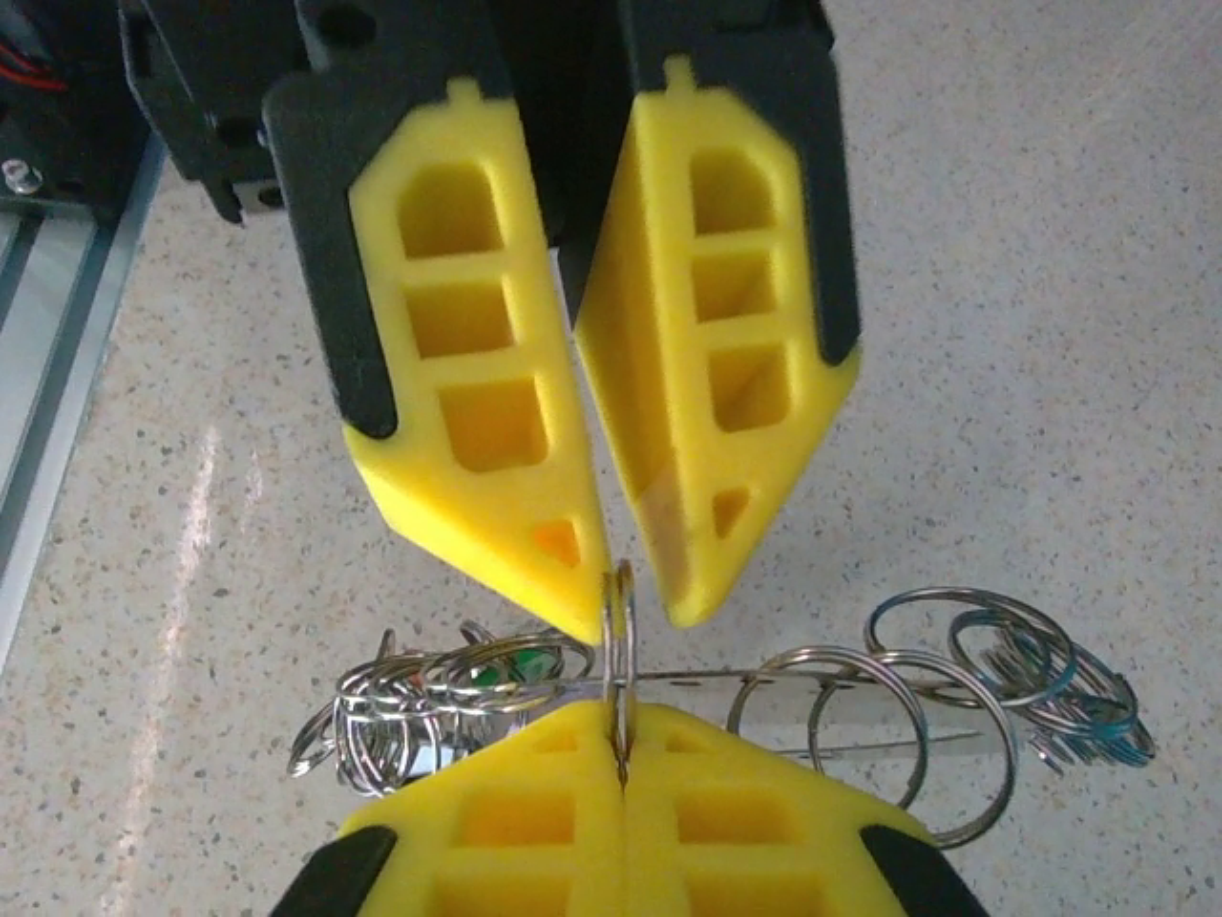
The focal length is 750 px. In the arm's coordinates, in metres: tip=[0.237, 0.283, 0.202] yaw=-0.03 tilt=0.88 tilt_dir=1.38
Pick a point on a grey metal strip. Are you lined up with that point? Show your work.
Grey metal strip: pixel (96, 268)
Spot straight below the gripper: (523, 774)
Gap right in the image ≈ -0.190 m
Gap up in the image ≈ 0.199 m
Image right, in the arm's axes = (cos(yaw), sin(yaw)) = (cos(-0.03), sin(-0.03)) = (1.000, -0.030)
Image up, in the arm's axes = (-sin(yaw), cos(yaw)) = (0.030, 1.000)
Move = gap right × image right + gap up × image up = -0.190 × (1.000, -0.030) + 0.199 × (0.030, 1.000) = (-0.184, 0.205) m
New position = tip + move = (0.237, 0.283) + (-0.184, 0.205) = (0.053, 0.488) m
Length of the move = √((-0.184)² + 0.205²) = 0.275 m
Lined up (within 0.02 m)? 0.275 ≥ 0.02, so no
